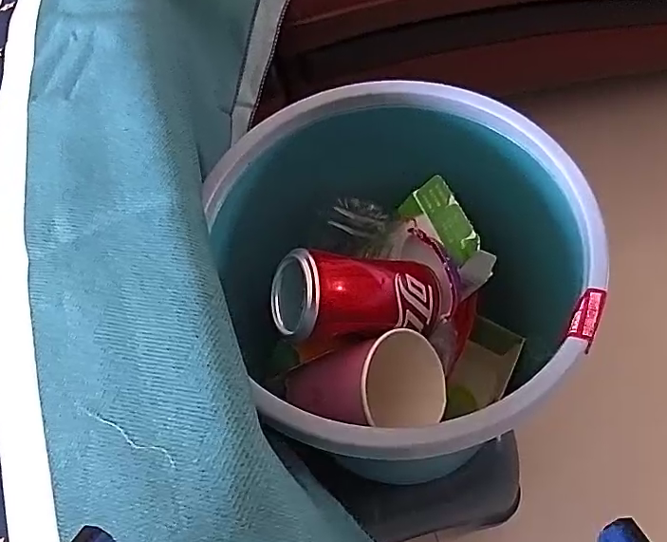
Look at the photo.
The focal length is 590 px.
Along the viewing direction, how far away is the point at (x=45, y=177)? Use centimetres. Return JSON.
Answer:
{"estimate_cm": 29.3}
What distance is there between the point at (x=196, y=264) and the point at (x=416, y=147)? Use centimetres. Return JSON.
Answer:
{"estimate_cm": 20.1}
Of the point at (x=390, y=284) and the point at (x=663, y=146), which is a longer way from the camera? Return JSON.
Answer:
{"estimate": "point at (x=663, y=146)"}
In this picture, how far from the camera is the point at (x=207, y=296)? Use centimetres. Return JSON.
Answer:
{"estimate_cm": 24.0}
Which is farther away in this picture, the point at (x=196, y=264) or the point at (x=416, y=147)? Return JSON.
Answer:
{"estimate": "point at (x=416, y=147)"}
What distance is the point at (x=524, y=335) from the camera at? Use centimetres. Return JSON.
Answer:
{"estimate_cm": 42.7}
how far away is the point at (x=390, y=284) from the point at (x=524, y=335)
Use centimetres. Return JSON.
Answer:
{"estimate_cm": 14.6}
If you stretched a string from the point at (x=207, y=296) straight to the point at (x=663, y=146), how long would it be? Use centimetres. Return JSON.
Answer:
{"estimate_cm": 88.4}
